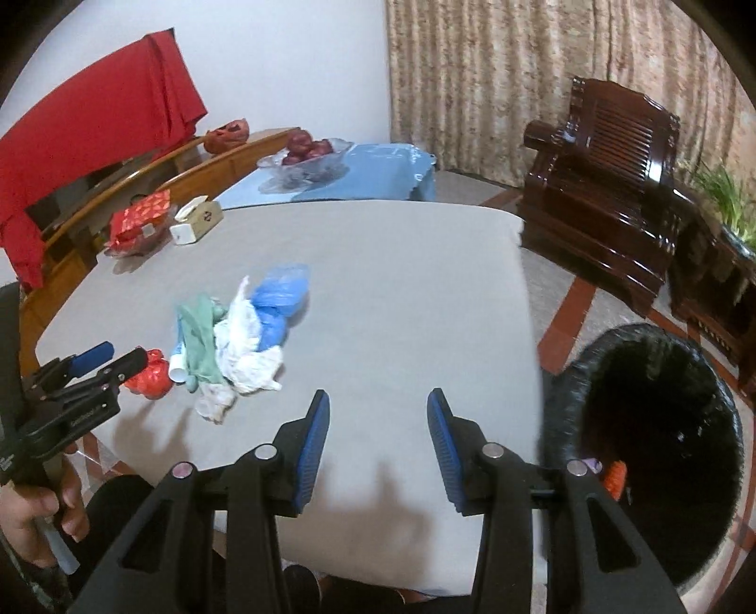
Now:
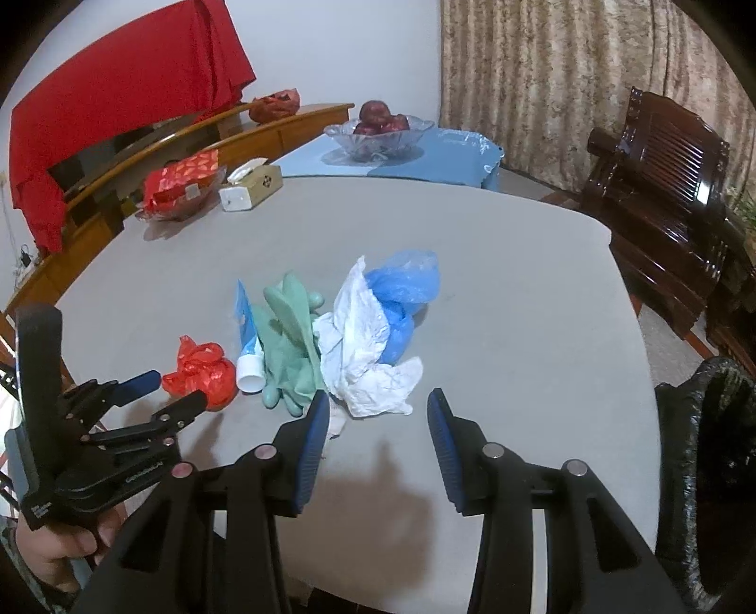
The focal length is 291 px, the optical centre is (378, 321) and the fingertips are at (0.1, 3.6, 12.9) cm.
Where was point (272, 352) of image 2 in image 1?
[189, 350]
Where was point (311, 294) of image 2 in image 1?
[216, 307]
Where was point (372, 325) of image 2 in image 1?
[248, 325]
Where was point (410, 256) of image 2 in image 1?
[286, 270]
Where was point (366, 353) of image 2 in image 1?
[244, 345]
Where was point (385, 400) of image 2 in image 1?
[257, 379]
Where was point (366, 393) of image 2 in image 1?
[242, 373]
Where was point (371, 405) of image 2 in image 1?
[248, 383]
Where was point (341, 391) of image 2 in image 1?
[228, 373]
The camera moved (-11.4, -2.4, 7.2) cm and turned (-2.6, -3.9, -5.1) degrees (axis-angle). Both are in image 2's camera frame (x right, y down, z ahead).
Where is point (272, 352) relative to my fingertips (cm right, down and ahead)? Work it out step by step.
Match in image 1: (189, 350)
Lens distortion: too large to triangulate
Estimated depth ≈ 23.5 cm
Right of the camera ≈ -9.0 cm
Down from the camera ≈ 2.6 cm
Offset = (right, down, depth) - fingertips = (-9.0, 2.6, 23.5) - (0.1, 3.6, 12.9) = (-9.1, -1.0, 10.6) cm
Between the fingers? no
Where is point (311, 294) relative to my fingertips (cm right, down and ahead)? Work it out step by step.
Match in image 1: (216, 307)
Lens distortion: too large to triangulate
Estimated depth ≈ 25.7 cm
Right of the camera = (x - centre x) × depth / focal length = (311 - 378) × 25.7 / 291 = -5.9 cm
Down from the camera = (y - centre y) × depth / focal length = (294 - 321) × 25.7 / 291 = -2.4 cm
Offset = (right, down, depth) - fingertips = (-5.9, -2.4, 25.7) - (0.1, 3.6, 12.9) = (-6.0, -6.0, 12.8) cm
Between the fingers? no
